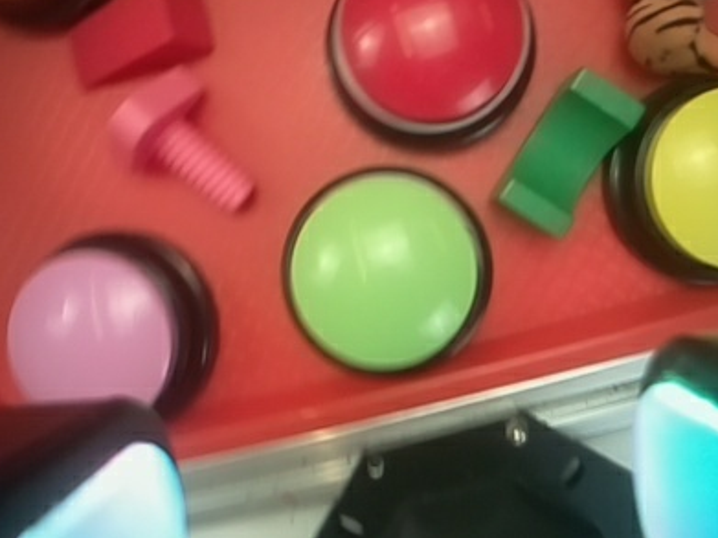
> need distance the spot at column 109, row 274 to the point @ column 674, row 8
(Unit: millimeters)
240 mm
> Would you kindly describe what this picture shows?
Several colourful dome-shaped buttons with black bases lie on a red surface alongside a pink toy bolt, a green curved block and a few other small items, with parts of a gripper at the bottom edge.
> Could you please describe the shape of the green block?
It is a short arch-like block with a curved middle and flat ends.
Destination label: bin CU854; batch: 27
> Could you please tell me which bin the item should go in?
Bin CU854
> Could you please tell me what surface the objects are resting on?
A red, tray-like surface
